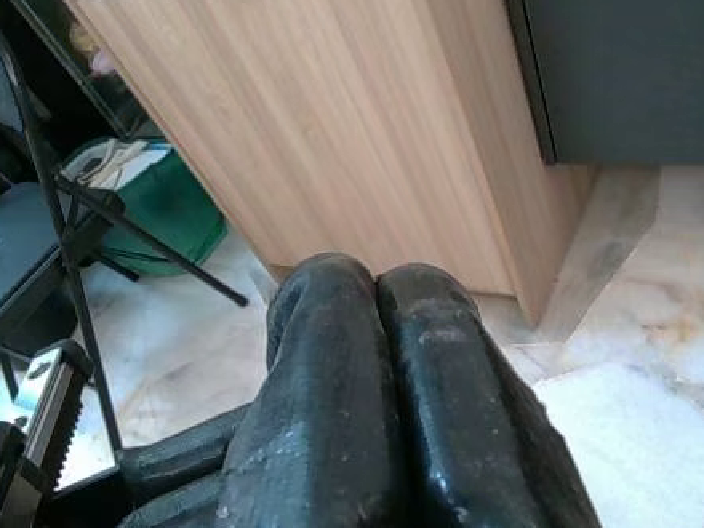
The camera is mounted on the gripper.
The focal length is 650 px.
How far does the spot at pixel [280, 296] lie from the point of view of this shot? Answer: Looks like 0.09 metres.
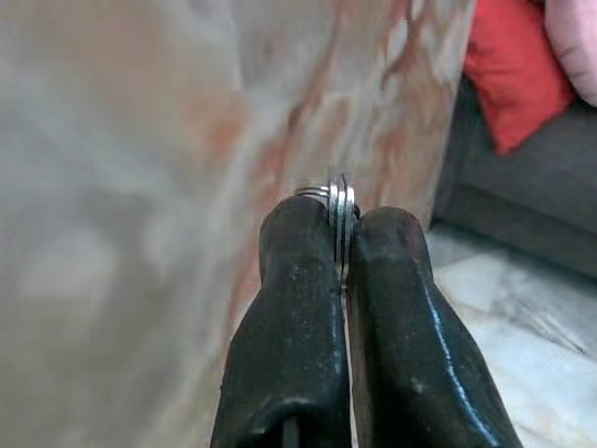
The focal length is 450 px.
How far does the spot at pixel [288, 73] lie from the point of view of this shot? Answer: Looks like 0.16 metres.
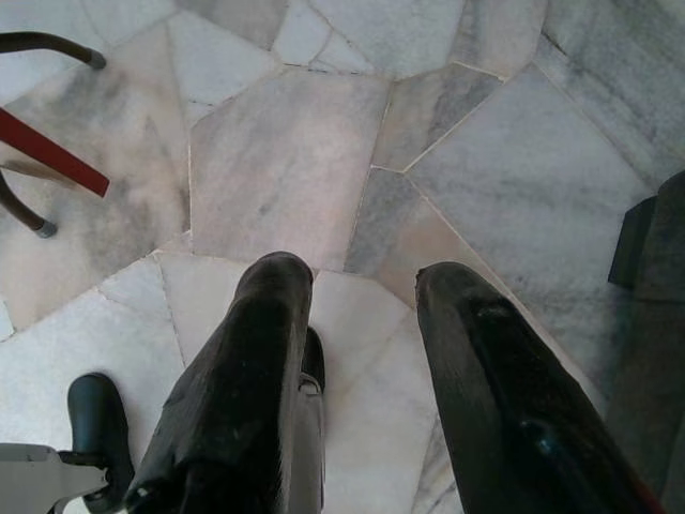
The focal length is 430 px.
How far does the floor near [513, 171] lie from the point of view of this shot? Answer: Looks like 0.68 metres.
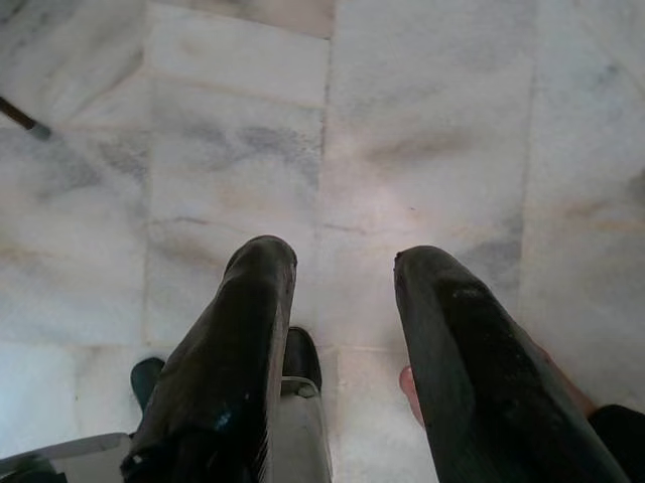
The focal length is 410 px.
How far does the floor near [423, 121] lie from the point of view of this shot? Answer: Looks like 0.66 metres.
